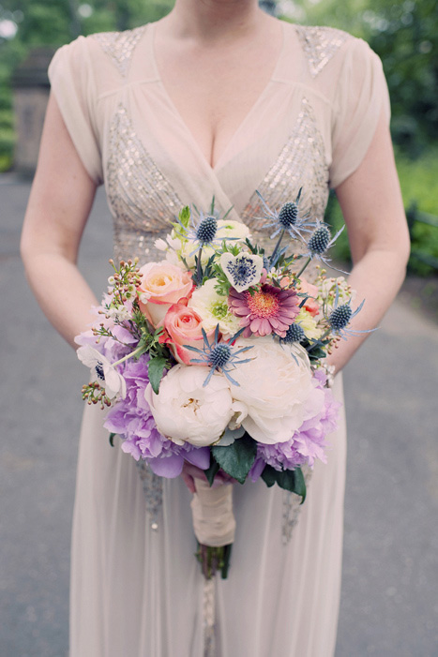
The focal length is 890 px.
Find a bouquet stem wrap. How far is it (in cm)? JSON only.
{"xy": [213, 526], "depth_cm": 109.8}
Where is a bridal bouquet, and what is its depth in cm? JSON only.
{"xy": [219, 360], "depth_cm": 85.9}
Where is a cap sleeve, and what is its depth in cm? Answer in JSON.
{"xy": [356, 110], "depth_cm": 109.7}
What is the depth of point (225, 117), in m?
1.109
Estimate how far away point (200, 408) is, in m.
0.866
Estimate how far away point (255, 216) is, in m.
1.086
